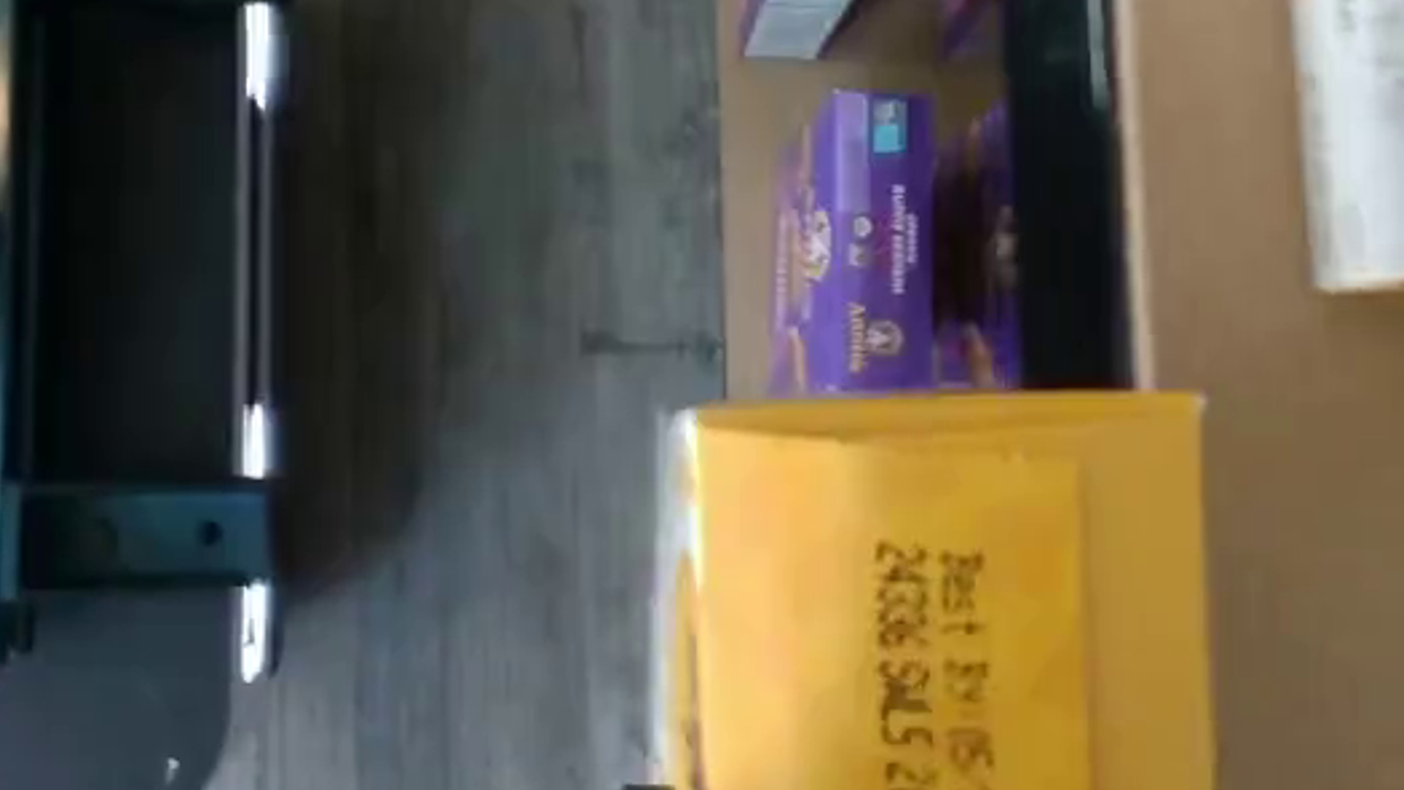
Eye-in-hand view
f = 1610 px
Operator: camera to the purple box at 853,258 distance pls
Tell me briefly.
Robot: It's about 73.5 cm away.
